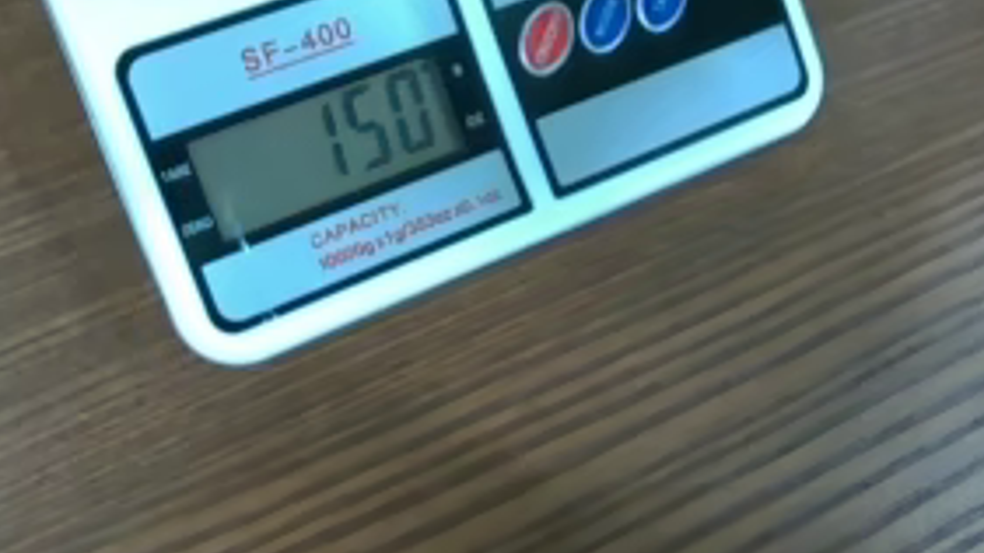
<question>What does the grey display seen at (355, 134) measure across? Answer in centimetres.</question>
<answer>roughly 1.9 cm</answer>
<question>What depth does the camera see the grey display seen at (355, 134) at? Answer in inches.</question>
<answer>roughly 8.6 in</answer>
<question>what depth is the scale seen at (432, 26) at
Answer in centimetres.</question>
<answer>roughly 22.4 cm</answer>
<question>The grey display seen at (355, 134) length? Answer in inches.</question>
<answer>roughly 2.0 in</answer>
